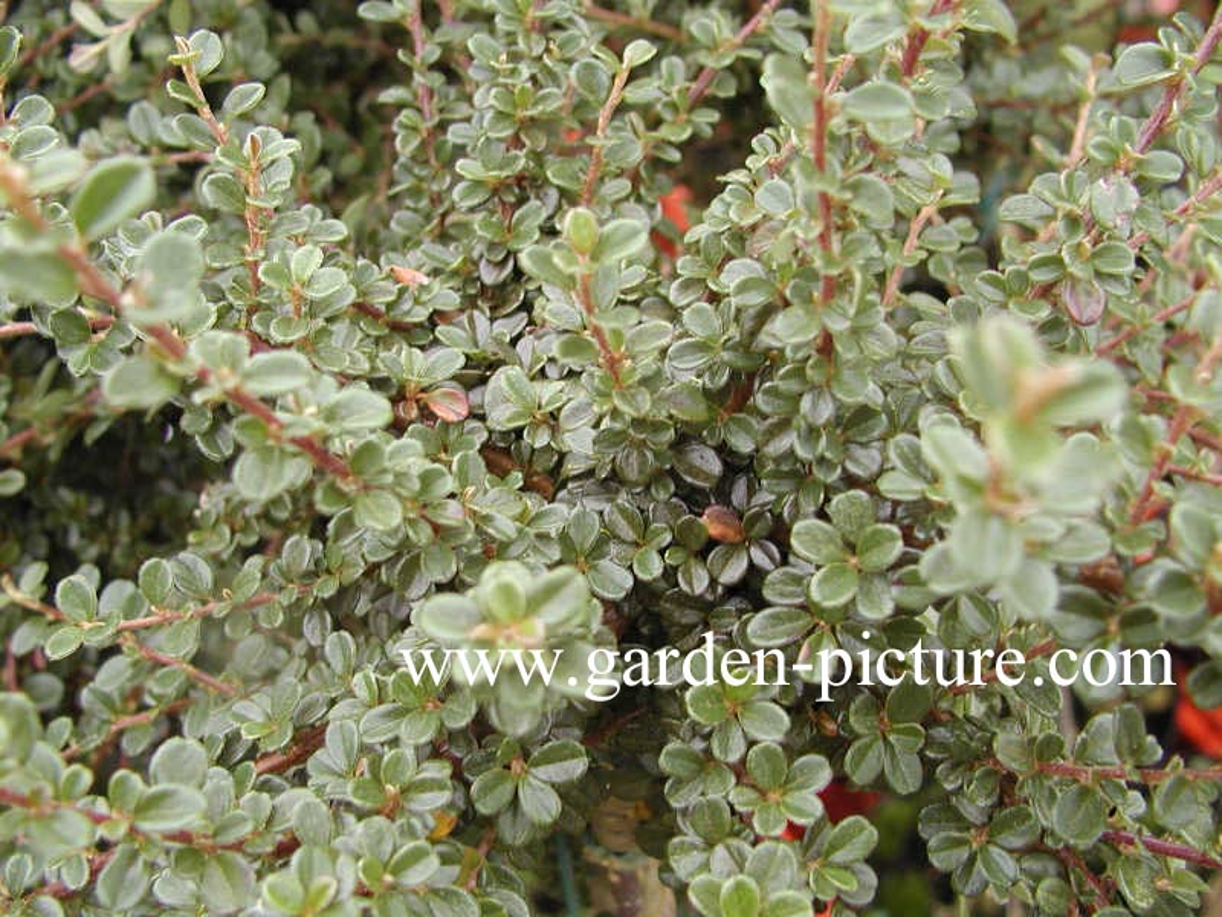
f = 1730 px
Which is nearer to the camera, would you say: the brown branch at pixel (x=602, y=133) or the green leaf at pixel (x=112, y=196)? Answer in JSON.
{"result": "green leaf"}
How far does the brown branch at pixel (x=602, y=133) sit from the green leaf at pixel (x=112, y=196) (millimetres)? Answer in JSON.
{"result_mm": 86}
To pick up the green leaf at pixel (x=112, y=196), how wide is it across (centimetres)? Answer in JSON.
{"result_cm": 0.7}
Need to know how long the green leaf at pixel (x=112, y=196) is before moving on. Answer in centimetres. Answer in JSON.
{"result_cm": 1.0}
